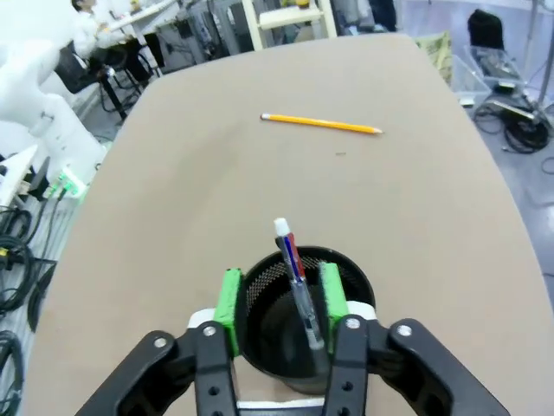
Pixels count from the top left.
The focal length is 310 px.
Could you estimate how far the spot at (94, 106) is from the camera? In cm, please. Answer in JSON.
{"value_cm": 273.9}
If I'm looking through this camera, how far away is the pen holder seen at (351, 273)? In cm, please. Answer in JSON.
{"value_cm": 17.4}
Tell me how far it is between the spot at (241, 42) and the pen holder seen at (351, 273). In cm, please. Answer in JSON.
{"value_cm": 246.9}
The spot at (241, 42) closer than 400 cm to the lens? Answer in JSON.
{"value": true}
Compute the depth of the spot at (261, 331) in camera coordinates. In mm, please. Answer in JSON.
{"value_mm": 199}
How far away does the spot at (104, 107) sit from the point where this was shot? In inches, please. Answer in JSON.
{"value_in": 101.4}
